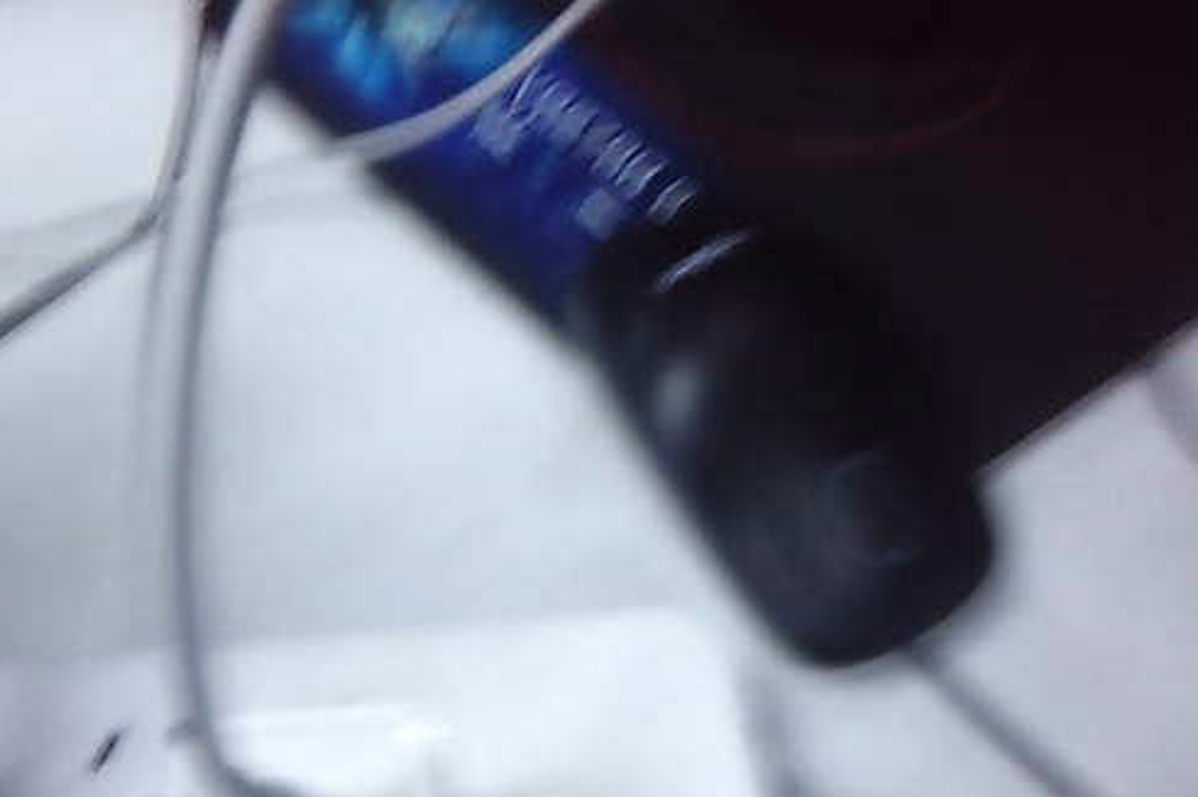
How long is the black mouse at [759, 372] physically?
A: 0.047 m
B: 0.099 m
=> B: 0.099 m
